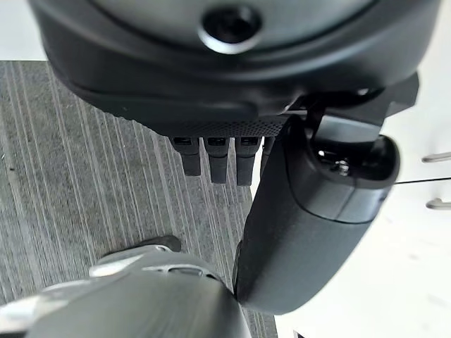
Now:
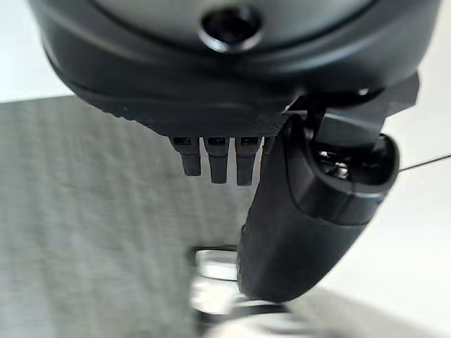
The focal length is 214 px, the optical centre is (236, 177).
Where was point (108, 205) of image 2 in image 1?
[63, 193]
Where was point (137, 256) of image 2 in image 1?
[98, 248]
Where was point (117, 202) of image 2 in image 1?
[74, 190]
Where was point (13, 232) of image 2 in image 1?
out of view
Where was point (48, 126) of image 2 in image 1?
out of view
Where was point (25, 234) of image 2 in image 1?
out of view
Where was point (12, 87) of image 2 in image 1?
out of view
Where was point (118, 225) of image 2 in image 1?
[76, 216]
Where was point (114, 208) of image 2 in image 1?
[71, 197]
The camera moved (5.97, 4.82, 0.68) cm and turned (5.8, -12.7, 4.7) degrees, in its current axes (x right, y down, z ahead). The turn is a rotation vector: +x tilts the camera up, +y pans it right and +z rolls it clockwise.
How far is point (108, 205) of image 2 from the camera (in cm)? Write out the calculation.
Same point in image 1: (63, 193)
Lens distortion: small
Without the rotation = (63, 193) rotated by (-5.8, 12.7, -4.7) degrees = (131, 222)
Disparity in x = 131 - 108 = 23 px
Pixels from centre = 131 - 236 = -105 px
Depth = (focal length * move right - pixels from centre * move ahead) / disparity = (214 * 5.97 - (-105) * 0.68) / 23 = (1277.58 - (-71.4)) / 23 = 1348.98 / 23 = 58.7 cm
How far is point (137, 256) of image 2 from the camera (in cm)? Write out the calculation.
Same point in image 1: (98, 248)
Lens distortion: small
Without the rotation = (98, 248) rotated by (-5.8, 12.7, -4.7) degrees = (160, 273)
Disparity in x = 160 - 137 = 23 px
Pixels from centre = 160 - 236 = -76 px
Depth = (focal length * move right - pixels from centre * move ahead) / disparity = (214 * 5.97 - (-76) * 0.68) / 23 = (1277.58 - (-51.68)) / 23 = 1329.26 / 23 = 57.8 cm
